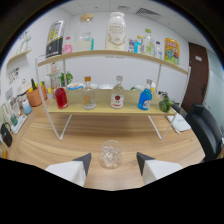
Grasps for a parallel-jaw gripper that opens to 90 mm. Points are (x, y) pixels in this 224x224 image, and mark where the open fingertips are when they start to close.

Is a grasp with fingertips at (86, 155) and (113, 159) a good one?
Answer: No

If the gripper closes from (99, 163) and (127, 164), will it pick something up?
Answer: No

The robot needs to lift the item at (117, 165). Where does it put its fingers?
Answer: [[96, 154], [124, 156]]

